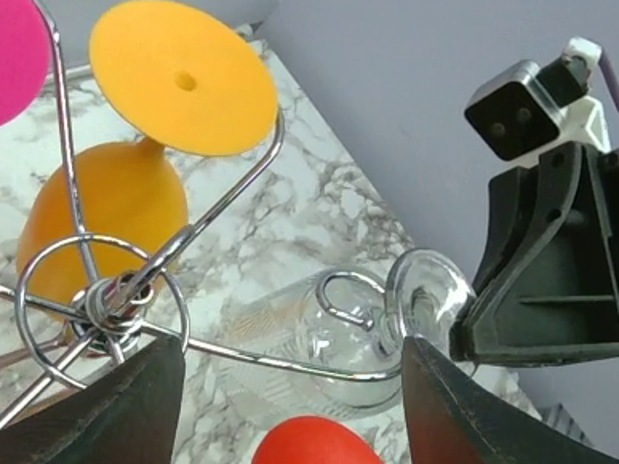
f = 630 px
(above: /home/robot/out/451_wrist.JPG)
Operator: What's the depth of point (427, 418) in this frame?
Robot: 11.1 centimeters
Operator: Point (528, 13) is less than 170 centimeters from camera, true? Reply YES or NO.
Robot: YES
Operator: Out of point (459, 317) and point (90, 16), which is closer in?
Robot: point (459, 317)
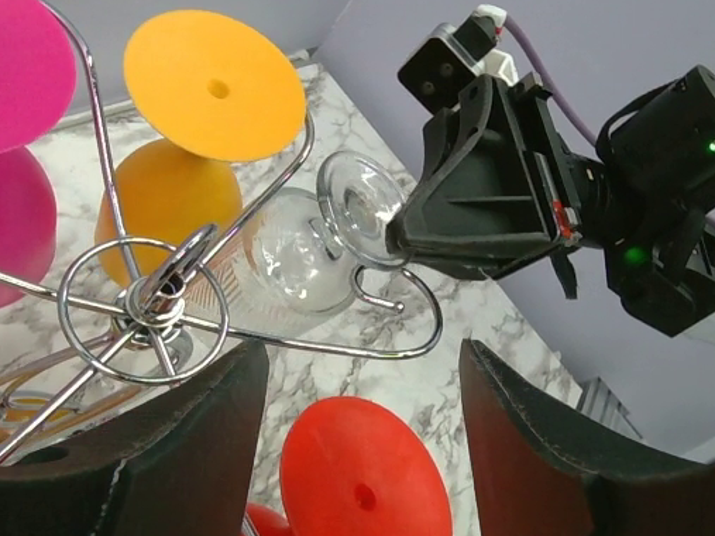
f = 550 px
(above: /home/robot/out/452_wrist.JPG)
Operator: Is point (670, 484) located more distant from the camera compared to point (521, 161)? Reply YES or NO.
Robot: NO
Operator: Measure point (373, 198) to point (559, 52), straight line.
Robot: 63.5 centimeters
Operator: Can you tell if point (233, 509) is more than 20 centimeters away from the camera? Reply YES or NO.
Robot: NO
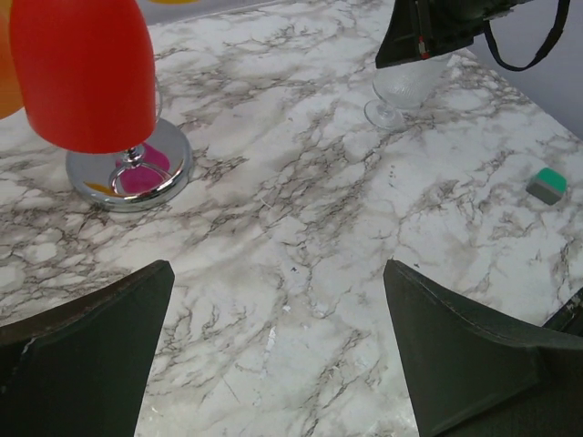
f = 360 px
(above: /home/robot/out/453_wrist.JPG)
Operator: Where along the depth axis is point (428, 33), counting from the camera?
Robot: 31.1 centimeters
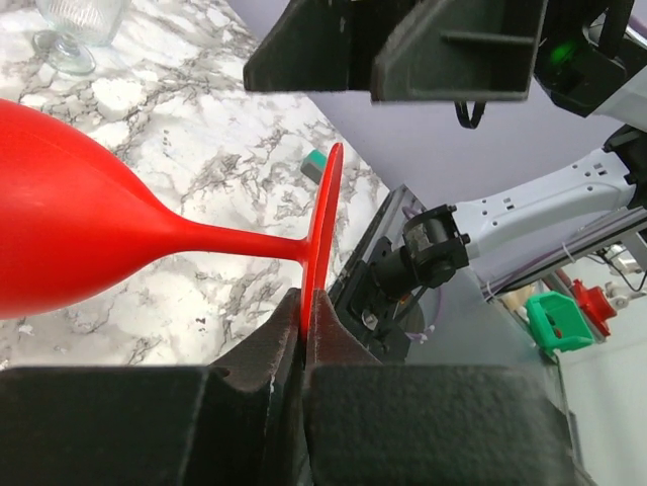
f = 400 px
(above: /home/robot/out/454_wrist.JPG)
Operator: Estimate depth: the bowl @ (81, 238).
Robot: 12.1 centimeters
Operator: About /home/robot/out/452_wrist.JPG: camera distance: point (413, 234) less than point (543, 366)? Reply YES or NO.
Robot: YES
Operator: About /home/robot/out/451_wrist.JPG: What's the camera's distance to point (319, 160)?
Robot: 88.5 centimeters
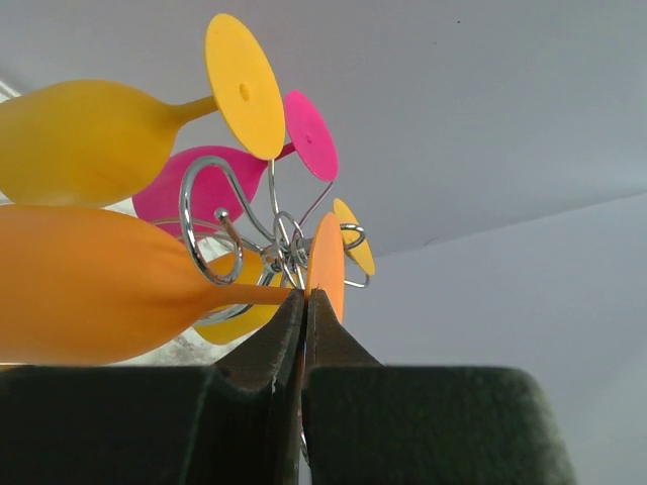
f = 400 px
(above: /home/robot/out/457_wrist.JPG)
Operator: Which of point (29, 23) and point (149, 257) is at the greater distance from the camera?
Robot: point (29, 23)
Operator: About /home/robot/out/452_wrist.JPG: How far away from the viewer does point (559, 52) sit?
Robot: 75.2 centimeters
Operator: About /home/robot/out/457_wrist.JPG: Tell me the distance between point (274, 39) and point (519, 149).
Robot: 43.8 centimeters
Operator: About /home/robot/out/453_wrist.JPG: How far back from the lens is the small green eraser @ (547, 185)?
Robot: 52.2 centimeters
